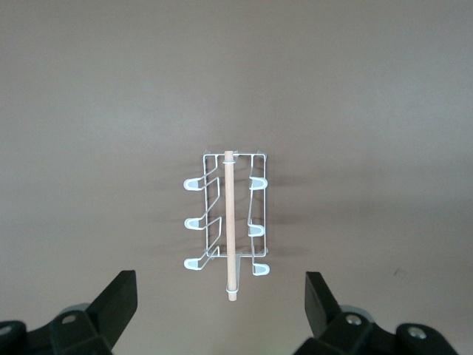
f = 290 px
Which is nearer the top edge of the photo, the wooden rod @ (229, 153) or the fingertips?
the wooden rod @ (229, 153)
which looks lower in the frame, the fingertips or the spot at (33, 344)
the spot at (33, 344)
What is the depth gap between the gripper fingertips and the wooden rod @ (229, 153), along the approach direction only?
28.7 cm
